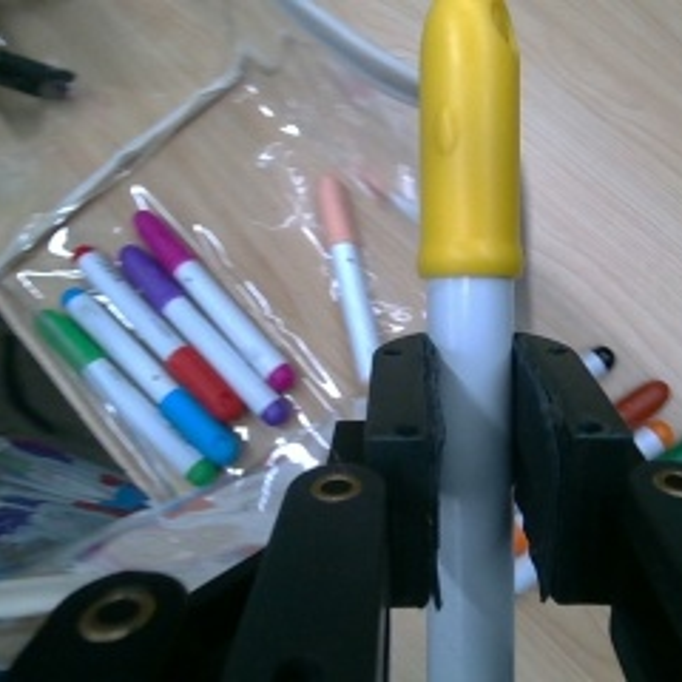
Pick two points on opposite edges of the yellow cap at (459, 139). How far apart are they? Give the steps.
True size ~ 1.6 cm
Endpoints: (421, 139), (518, 139)
Size in pixels = 518 - 421 = 97 px
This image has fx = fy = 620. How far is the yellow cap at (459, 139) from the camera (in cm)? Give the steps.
Distance = focal length * true size / size in pixels = 620 * 1.6 / 97 = 10.2 cm
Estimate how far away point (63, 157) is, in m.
0.374
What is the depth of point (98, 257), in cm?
34.1
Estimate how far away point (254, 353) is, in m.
0.317
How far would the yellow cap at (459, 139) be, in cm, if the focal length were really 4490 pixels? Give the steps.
Distance = focal length * true size / size in pixels = 4490 * 1.6 / 97 = 74.1 cm
